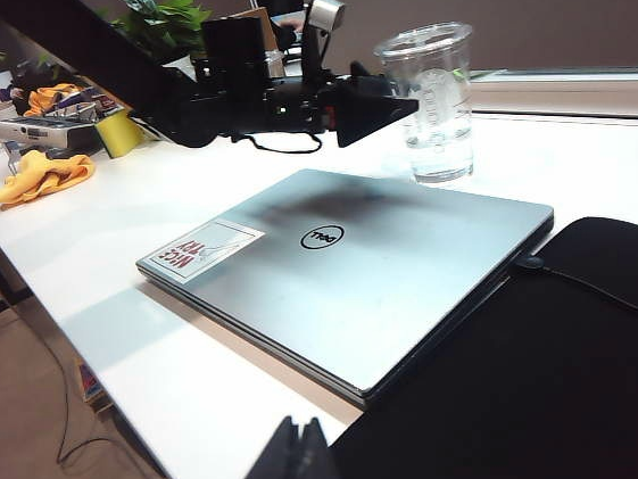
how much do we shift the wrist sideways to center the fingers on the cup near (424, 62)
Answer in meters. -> 0.066 m to the right, roughly.
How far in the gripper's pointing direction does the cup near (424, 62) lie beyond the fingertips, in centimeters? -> That'd be 41.8 cm.
